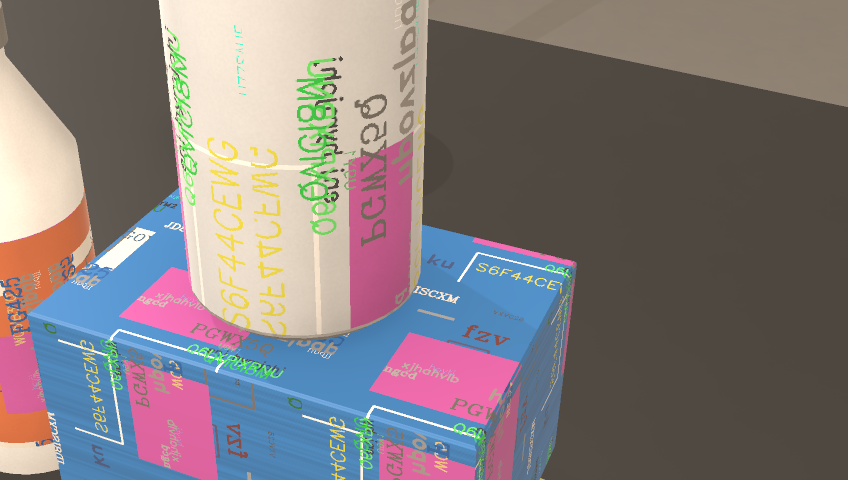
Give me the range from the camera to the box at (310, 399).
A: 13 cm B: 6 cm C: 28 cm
C
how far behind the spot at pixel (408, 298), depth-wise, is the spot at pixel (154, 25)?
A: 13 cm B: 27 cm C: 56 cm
C
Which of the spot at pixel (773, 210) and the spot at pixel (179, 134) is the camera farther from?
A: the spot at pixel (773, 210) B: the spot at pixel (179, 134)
A
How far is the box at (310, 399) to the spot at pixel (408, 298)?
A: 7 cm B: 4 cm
B
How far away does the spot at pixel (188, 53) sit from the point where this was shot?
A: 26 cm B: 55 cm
A
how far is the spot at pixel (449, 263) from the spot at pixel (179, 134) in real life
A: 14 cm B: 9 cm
B
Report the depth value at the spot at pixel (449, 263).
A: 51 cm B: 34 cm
B
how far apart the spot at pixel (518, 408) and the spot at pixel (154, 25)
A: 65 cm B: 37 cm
A
